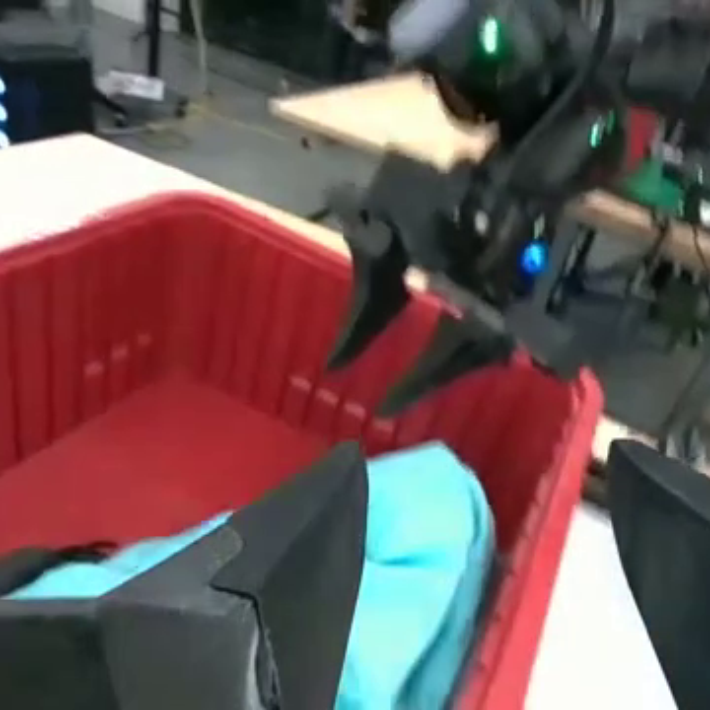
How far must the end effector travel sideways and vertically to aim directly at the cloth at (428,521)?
10 millimetres left and 149 millimetres down, roughly.

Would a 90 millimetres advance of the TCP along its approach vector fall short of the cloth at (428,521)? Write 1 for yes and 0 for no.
1

